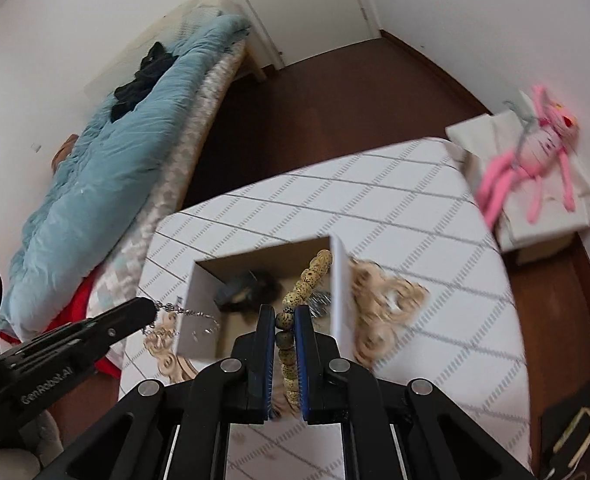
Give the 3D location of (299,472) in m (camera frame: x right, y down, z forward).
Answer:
(0.007, 0.236, 0.196)

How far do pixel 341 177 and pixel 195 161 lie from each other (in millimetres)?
556

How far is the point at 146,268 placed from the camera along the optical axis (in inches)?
18.02

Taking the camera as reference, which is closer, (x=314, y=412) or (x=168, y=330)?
(x=314, y=412)

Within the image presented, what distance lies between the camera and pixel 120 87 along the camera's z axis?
3.826 feet

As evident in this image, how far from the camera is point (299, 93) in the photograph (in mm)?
1507

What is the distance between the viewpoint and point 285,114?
1.42m

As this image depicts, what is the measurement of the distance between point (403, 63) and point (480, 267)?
1617 mm

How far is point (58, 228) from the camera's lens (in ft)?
1.35

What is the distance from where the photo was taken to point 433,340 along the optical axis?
0.22m

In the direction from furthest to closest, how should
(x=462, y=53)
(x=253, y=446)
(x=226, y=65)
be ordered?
1. (x=226, y=65)
2. (x=462, y=53)
3. (x=253, y=446)

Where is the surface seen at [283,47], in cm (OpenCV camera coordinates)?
(-7.0, -153.0, 172.9)

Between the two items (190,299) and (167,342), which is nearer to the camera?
(190,299)

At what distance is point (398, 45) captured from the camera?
1.43 metres

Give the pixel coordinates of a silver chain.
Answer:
(180, 310)

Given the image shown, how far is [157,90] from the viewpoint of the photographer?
0.77m

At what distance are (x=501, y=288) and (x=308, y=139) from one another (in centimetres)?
112.3

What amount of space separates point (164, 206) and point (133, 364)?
14.93 inches
